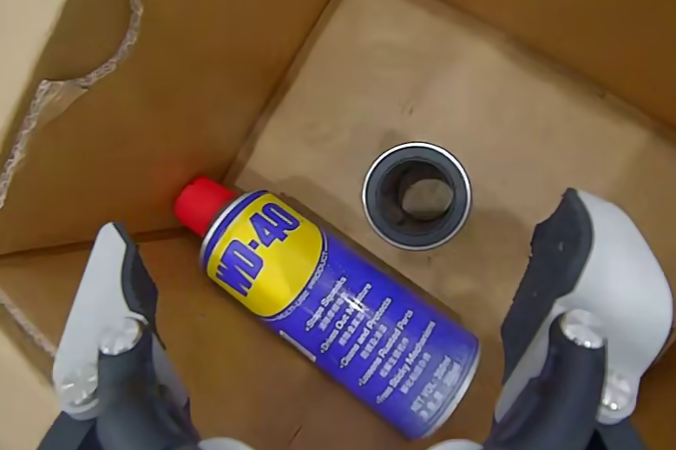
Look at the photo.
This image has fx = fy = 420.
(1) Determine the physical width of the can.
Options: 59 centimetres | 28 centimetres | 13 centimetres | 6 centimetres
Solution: 6 centimetres
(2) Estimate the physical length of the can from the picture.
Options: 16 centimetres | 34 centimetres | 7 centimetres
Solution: 16 centimetres
